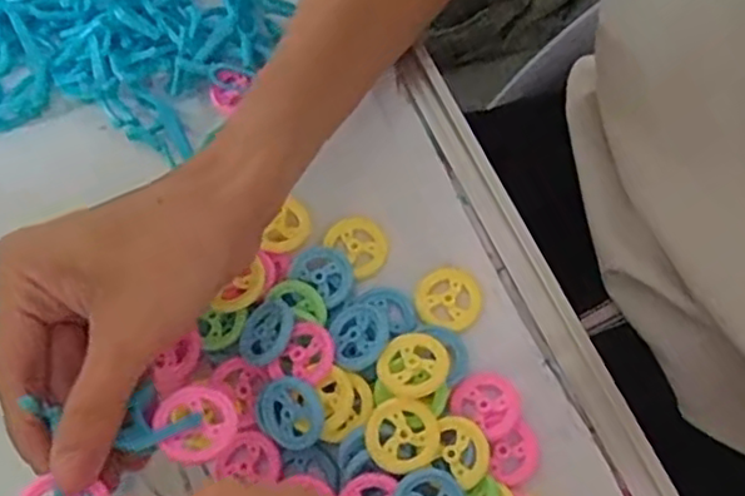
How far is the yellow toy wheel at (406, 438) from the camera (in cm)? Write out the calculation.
Endpoints: (402, 398), (402, 474)
True size ≈ 3.1 cm
Size in the image = 474 − 398 = 76 px
Focal length ≈ 760 px
Depth = focal length × true size / size in the image = 760 × 3.1 / 76 = 31.0 cm
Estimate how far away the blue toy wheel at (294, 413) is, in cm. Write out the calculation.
Endpoints: (290, 376), (290, 450)
True size ≈ 3.1 cm
Size in the image = 450 − 376 = 74 px
Depth = focal length × true size / size in the image = 760 × 3.1 / 74 = 31.8 cm
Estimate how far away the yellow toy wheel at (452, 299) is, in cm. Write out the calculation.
Endpoints: (413, 299), (483, 299)
True size ≈ 3.1 cm
Size in the image = 483 − 413 = 70 px
Depth = focal length × true size / size in the image = 760 × 3.1 / 70 = 33.7 cm
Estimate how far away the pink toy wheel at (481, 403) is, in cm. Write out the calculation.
Endpoints: (461, 382), (517, 423)
True size ≈ 3.0 cm
Size in the image = √((517 − 461)² + (423 − 382)²) = 69 px
Depth = focal length × true size / size in the image = 760 × 3.0 / 69 = 33.0 cm
